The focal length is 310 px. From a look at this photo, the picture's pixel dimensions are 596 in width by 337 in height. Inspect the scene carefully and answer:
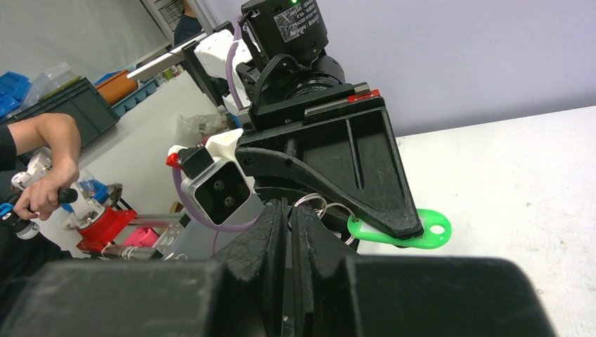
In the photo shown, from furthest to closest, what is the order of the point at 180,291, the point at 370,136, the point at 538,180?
the point at 538,180 > the point at 370,136 > the point at 180,291

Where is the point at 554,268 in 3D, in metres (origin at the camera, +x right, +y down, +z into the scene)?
(0.308, 0.119, 0.358)

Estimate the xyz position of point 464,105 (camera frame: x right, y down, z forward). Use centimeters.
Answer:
(34.8, -12.8, 62.3)

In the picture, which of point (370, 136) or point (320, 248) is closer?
point (320, 248)

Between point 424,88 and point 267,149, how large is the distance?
54.0cm

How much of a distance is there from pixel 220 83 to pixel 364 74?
0.318 meters

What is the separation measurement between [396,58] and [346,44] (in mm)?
106

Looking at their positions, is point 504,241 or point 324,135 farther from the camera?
point 504,241

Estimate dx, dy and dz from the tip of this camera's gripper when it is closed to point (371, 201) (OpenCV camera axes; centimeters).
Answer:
(4.2, -0.1, 0.6)

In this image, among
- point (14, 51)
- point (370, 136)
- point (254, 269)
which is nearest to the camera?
point (254, 269)

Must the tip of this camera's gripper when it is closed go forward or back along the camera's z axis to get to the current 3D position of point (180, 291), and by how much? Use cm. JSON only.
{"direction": "back", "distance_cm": 11.8}

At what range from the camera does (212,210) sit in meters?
0.240

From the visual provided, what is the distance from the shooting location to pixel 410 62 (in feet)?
2.002

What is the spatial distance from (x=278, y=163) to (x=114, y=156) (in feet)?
7.964

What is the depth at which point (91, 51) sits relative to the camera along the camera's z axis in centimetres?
239.5

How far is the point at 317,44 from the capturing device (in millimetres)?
240

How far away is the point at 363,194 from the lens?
0.160 m

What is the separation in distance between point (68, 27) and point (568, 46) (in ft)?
9.656

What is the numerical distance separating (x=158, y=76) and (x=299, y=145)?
9.398ft

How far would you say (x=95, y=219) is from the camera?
0.915m

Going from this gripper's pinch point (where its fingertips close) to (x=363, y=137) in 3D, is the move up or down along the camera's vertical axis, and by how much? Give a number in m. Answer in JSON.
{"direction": "up", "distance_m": 0.037}

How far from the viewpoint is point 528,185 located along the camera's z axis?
0.458 metres

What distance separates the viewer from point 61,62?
87.48 inches

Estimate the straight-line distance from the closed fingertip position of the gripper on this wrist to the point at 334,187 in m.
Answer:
0.030

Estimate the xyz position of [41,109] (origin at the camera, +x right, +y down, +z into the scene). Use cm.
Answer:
(-154.7, -35.9, 183.4)

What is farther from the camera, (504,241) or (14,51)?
(14,51)

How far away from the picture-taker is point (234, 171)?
246 millimetres
